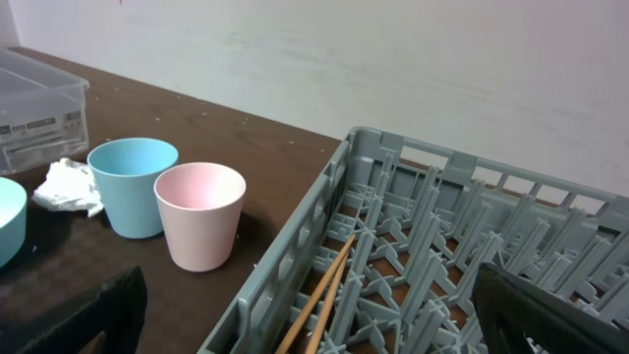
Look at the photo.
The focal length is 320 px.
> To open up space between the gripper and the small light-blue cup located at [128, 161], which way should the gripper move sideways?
right
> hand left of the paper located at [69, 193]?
no
